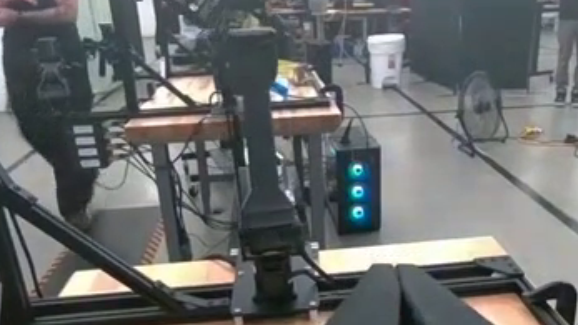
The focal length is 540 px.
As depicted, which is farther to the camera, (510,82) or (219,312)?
(510,82)

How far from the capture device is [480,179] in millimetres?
3642

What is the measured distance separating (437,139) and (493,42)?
1.25m

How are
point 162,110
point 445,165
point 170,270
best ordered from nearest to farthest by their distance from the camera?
point 170,270 → point 162,110 → point 445,165

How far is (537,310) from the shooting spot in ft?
2.35

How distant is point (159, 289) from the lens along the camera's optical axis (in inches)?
30.21

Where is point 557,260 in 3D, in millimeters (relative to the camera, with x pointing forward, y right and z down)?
(2527, 1348, 490)

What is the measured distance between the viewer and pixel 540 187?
3440 millimetres

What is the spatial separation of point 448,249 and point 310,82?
1601mm

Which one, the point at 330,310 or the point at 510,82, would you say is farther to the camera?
the point at 510,82

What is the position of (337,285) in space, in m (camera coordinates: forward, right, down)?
(0.813, 0.076, 0.191)

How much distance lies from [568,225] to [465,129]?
67.58 inches

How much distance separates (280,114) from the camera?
2.01m

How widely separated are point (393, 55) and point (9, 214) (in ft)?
18.23

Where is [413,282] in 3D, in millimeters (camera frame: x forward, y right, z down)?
(91, 22, 21)

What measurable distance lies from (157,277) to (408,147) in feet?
12.32

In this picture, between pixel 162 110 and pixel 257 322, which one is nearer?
pixel 257 322

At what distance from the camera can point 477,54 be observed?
5.13 m

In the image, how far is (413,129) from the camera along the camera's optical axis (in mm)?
5009

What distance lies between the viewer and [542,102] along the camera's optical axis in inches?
207.05

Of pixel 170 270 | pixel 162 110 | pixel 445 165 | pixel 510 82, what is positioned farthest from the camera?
pixel 510 82

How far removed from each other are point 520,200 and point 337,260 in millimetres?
2718

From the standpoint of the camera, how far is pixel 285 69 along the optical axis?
2699 millimetres
